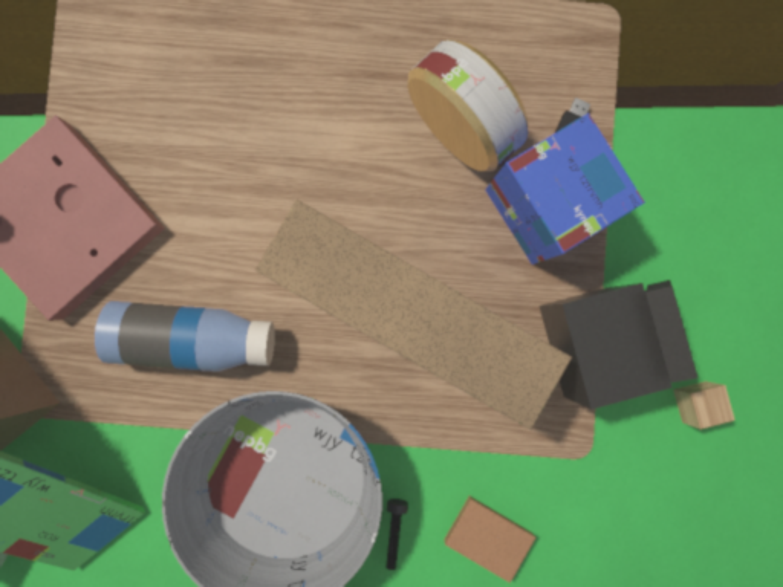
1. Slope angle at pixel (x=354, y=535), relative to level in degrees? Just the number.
75
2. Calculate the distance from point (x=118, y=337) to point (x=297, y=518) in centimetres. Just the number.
17
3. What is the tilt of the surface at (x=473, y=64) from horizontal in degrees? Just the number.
13
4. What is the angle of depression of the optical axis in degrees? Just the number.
88
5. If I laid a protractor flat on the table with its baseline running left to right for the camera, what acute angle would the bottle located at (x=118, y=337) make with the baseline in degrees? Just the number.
4
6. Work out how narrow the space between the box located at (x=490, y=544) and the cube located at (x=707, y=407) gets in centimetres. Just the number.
14
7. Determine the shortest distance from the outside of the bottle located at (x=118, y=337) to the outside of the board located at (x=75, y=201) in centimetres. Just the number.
2
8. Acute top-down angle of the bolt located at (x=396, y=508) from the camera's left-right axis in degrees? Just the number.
84
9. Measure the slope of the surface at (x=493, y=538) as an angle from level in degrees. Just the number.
0
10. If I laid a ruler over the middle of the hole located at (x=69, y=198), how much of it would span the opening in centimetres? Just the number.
2
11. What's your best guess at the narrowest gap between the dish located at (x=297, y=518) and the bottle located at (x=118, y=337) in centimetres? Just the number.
2
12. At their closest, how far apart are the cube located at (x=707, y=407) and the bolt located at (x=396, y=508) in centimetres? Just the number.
21
